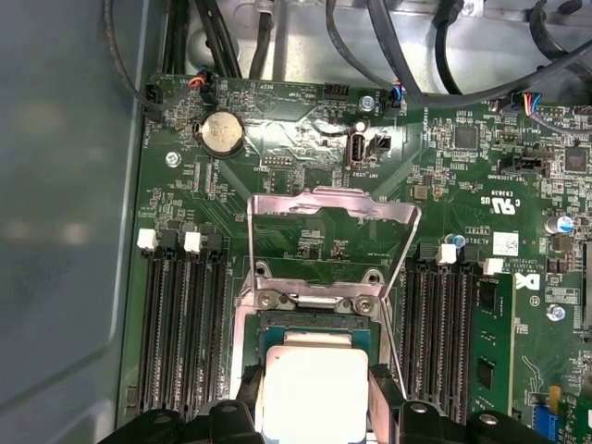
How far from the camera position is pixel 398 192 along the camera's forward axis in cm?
18.3

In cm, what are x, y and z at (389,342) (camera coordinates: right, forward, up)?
(4.6, 17.6, -5.6)

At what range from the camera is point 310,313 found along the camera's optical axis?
0.163 metres

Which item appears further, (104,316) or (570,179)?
(570,179)

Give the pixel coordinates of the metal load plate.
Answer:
(333, 203)

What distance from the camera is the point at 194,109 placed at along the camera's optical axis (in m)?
0.183

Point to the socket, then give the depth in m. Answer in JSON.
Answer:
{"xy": [310, 300], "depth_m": 0.168}

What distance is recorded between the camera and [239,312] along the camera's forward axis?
0.574 feet

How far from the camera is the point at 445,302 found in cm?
17.6

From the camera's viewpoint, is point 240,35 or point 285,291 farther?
point 240,35

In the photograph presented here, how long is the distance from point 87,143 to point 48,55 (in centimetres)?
3.4

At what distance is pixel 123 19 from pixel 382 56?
0.131 m

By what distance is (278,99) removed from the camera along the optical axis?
0.606 ft

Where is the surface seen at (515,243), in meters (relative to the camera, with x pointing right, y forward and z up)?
(0.111, 0.183, -0.009)

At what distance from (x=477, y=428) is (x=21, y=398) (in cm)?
13.5

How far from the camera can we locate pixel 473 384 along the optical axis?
0.171 m

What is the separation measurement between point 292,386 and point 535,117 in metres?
0.163

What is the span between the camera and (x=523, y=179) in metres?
0.186

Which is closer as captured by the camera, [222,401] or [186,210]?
[222,401]

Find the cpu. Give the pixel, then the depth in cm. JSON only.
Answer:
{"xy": [314, 393], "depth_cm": 14.8}
